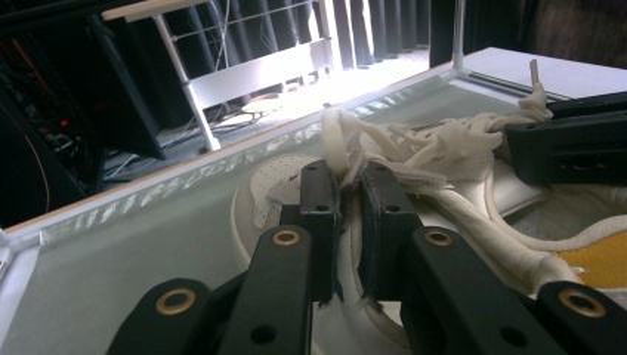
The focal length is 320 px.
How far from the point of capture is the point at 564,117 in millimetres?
122

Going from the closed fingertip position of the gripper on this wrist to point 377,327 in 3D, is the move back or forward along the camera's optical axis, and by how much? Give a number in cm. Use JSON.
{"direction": "back", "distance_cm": 3.4}

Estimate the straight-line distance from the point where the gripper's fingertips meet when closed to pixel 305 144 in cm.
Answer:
19.7

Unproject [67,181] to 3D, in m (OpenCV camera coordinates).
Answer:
(-0.955, 0.012, 1.234)

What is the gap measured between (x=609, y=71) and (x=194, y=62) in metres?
1.790

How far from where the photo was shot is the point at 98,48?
1279mm

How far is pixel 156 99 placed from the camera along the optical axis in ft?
5.987

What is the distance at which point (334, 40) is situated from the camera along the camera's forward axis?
5.411ft

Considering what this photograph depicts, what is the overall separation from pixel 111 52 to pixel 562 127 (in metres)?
1.553

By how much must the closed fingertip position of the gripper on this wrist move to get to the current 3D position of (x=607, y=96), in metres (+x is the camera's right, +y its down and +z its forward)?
(0.098, -0.037, 0.003)

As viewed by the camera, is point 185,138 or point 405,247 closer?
point 405,247

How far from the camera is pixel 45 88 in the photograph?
4.825ft

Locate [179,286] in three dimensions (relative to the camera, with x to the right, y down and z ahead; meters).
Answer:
(-0.025, 0.020, 0.060)

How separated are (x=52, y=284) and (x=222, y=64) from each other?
5.806 feet

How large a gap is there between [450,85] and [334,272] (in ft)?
1.087

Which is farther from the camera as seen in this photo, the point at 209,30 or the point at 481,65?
the point at 209,30

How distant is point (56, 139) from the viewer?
139.1 centimetres

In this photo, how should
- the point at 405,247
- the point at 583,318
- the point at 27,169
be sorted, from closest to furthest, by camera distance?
the point at 583,318, the point at 405,247, the point at 27,169

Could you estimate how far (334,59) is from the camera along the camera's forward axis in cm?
168.9

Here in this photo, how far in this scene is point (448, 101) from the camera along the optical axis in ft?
1.067

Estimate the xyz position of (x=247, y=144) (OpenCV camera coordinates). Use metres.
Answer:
(-0.066, -0.034, 0.320)

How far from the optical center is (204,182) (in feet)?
0.934

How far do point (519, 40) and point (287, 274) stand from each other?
67.04 inches

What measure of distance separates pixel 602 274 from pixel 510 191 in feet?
0.115

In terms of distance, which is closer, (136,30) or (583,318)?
(583,318)

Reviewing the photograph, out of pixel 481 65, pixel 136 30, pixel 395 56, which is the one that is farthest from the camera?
pixel 395 56

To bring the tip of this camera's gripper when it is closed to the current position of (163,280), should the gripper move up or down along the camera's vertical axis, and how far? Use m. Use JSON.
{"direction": "down", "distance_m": 0.058}
